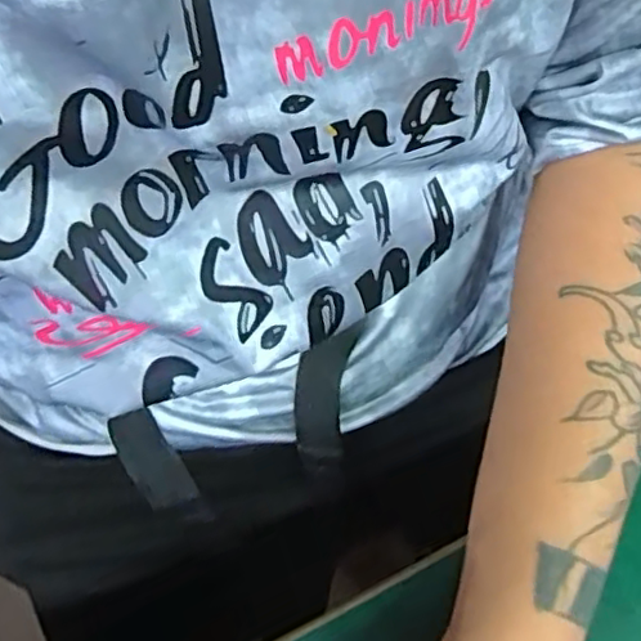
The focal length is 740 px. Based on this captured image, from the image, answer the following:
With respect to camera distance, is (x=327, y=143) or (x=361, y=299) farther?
(x=361, y=299)

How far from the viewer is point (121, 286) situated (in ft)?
0.929

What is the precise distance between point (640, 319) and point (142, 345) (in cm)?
20.9

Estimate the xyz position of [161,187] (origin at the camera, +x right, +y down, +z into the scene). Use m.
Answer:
(-0.058, -0.050, 0.280)

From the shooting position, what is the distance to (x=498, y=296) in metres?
0.451

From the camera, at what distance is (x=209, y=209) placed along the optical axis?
0.967 feet

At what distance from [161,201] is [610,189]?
184mm

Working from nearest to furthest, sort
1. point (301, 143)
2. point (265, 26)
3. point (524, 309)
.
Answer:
point (265, 26), point (301, 143), point (524, 309)

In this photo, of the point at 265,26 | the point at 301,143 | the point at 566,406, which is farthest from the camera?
the point at 566,406

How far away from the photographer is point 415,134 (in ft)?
0.861

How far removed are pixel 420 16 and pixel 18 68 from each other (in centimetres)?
11.8

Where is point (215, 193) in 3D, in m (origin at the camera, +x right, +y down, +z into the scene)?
(-0.040, -0.050, 0.292)

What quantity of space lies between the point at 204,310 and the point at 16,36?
0.425ft

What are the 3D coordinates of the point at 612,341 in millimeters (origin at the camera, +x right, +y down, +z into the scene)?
(118, 9, 292)

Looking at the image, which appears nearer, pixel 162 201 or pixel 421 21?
pixel 421 21

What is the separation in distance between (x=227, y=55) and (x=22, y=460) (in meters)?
0.337

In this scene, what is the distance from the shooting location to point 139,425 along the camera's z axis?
1.238 ft

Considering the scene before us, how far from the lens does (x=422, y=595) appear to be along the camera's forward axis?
32.3 cm

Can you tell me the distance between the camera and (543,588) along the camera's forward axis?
10.52 inches

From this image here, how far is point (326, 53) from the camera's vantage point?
0.221 metres

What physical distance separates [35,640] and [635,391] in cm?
102.8

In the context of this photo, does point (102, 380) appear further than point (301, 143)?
Yes

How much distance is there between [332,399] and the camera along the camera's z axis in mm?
371
